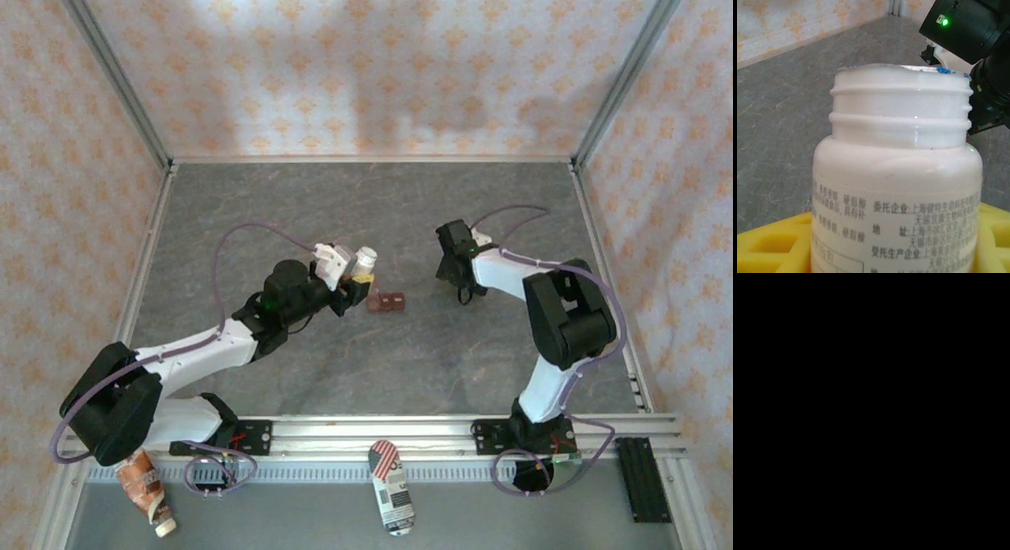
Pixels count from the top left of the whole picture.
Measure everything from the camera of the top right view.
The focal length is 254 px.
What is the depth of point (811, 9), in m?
0.60
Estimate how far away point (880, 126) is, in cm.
5.5
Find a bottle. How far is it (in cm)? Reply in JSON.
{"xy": [897, 177], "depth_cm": 5.2}
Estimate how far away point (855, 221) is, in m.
0.05
